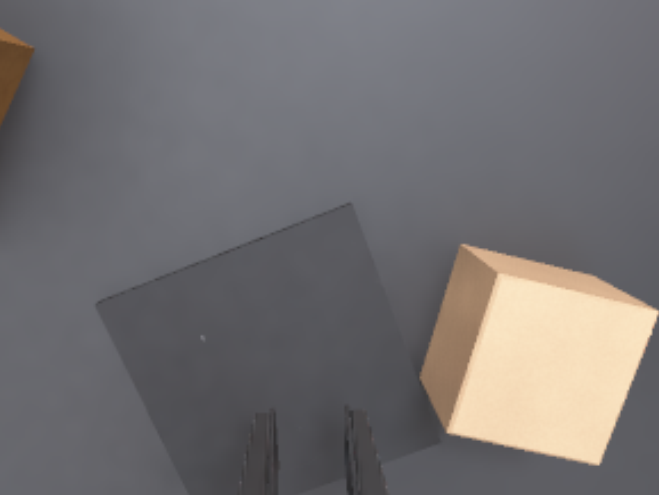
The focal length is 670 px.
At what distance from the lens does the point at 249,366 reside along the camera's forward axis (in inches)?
6.75

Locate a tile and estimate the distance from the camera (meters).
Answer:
(267,350), 0.171 meters

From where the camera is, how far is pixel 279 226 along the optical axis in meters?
0.17

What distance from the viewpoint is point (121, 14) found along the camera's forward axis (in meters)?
0.16

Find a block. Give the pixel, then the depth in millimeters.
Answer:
(534,354), 142 millimeters

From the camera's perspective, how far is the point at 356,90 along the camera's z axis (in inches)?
6.42

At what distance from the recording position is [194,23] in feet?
0.52

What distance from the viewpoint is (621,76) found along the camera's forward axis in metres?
0.17

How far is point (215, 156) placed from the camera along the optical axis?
0.539 ft
